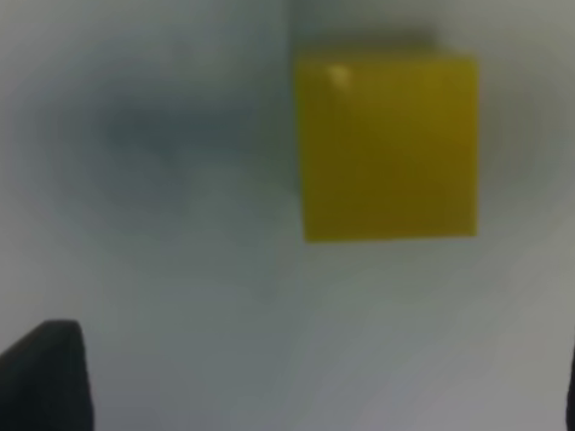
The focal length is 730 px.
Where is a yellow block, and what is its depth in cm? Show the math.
Position in the image: (389, 116)
Opposite edges: (300, 144), (476, 144)
Size in the image = 476 - 300 = 176 px
Physical size: about 4.1 cm
Distance from the camera = focal length * physical size / size in the image = 730 * 4.1 / 176 = 17.0 cm
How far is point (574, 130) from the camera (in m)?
0.216
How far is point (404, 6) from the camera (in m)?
0.205
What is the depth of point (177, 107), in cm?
20.6
